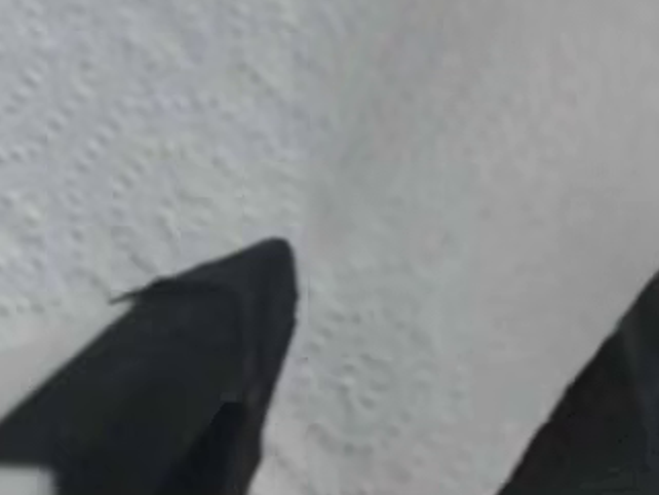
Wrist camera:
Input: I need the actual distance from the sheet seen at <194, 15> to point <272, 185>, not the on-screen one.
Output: 2.5 centimetres.
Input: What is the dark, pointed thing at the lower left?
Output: It is one of the gripper's fingers.
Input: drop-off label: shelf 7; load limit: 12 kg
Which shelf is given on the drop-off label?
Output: The drop-off label gives shelf 7.
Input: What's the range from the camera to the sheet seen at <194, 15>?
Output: 18.0 centimetres.
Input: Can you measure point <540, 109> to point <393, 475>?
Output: 5.6 centimetres.
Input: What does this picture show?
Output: Two dark gripper fingers are held close to a white material with patterns of small raised dots, possibly a paper towel.
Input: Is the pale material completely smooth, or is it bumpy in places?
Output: Bumpy in places
